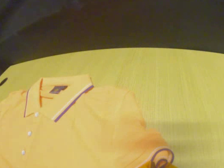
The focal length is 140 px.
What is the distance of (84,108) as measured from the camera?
23.3cm

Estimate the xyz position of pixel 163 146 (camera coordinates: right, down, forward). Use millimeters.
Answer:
(58, 85, 139)

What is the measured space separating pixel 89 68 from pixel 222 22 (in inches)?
15.21

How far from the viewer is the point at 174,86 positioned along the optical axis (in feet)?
0.759

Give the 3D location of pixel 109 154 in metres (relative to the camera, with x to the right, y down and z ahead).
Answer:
(-0.009, 0.100, 0.154)

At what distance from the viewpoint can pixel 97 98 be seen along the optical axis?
0.251 m

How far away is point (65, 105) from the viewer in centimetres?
24.8

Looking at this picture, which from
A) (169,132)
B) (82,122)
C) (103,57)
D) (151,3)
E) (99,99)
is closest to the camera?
(169,132)

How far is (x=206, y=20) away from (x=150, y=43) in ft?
0.608

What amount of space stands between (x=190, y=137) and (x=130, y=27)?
353mm

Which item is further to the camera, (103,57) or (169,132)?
(103,57)

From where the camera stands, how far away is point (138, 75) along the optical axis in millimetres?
283

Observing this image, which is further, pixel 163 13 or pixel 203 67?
pixel 163 13

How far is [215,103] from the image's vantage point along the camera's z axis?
17.2 centimetres

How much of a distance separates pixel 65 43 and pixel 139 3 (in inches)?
11.38

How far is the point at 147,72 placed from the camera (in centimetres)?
28.5

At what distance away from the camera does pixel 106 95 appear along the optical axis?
25.2cm

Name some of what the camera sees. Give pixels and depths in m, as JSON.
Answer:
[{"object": "orange polo shirt", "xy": [62, 148], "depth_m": 0.173}]
